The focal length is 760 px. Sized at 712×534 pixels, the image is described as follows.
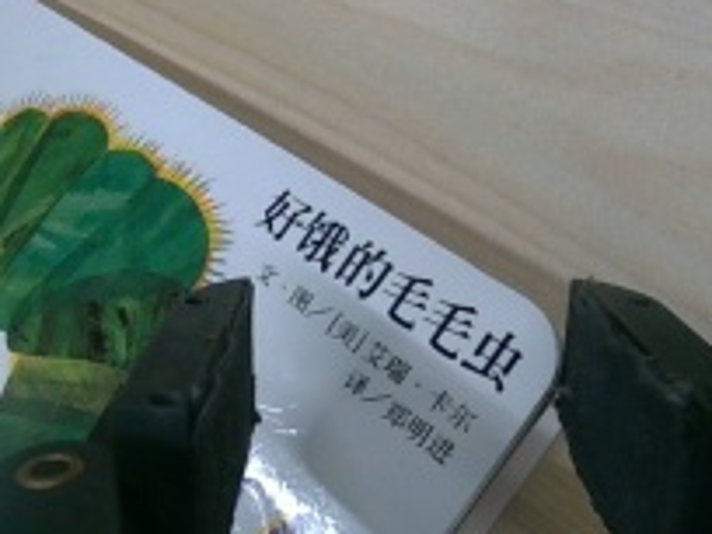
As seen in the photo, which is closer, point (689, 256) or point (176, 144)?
point (689, 256)

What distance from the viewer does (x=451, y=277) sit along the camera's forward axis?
0.478 feet

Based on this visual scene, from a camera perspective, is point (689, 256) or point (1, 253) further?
point (1, 253)

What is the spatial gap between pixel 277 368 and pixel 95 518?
0.290ft

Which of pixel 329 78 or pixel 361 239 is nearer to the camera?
pixel 361 239

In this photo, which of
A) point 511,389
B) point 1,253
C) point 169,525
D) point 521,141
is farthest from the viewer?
point 1,253

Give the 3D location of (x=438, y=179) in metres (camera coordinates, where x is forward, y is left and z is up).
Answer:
(0.162, -0.017, 0.018)

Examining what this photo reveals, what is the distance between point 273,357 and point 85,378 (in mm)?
48

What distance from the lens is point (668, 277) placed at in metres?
0.145

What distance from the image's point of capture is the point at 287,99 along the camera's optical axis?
177mm

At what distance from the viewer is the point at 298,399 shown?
0.147 metres

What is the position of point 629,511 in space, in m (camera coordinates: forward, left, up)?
(0.081, -0.030, -0.026)

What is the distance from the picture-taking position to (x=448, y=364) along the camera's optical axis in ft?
0.465

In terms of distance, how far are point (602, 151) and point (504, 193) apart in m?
0.021

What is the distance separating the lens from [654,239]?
14.7cm

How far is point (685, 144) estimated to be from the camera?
15.0 centimetres

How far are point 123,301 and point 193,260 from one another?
0.019 m

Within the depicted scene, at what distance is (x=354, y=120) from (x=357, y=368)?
0.058 m

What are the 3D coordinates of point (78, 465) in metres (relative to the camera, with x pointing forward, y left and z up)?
(0.067, 0.025, -0.018)

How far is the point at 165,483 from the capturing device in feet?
0.234

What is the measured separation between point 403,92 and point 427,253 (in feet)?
0.137

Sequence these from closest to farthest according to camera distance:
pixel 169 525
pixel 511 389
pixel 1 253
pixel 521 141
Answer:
pixel 169 525, pixel 511 389, pixel 521 141, pixel 1 253

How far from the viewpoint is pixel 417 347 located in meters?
0.144
